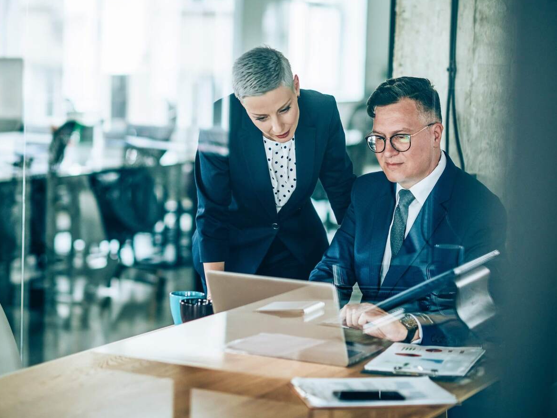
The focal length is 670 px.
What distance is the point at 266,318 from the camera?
5.75 ft

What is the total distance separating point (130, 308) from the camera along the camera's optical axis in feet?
11.0

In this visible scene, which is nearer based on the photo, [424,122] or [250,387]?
[250,387]

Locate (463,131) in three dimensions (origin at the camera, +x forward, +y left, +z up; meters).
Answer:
(1.94, -0.54, 0.23)

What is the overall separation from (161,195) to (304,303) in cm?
157

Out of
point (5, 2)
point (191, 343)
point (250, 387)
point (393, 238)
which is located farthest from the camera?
point (5, 2)

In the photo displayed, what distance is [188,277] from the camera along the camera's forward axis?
281cm

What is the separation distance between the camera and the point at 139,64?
297 cm

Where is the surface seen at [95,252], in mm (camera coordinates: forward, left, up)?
(3209, 880, -208)

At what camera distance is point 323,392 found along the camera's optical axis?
1421 mm

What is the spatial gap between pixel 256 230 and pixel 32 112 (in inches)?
53.1

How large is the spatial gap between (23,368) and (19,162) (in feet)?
5.59

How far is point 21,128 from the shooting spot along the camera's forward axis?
3047mm

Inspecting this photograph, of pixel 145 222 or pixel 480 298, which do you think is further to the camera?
pixel 145 222

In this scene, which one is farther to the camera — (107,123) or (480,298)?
(107,123)

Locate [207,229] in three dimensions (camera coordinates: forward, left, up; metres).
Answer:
(2.35, 0.25, -0.07)

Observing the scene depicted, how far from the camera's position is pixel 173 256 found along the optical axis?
303 cm

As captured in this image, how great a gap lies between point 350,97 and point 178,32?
3.63 feet

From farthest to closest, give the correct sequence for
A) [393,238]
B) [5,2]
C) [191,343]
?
[5,2]
[393,238]
[191,343]

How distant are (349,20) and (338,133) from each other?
0.36 metres

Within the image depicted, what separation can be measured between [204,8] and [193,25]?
0.55 feet

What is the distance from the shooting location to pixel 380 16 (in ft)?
6.87

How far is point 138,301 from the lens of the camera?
10.9 ft
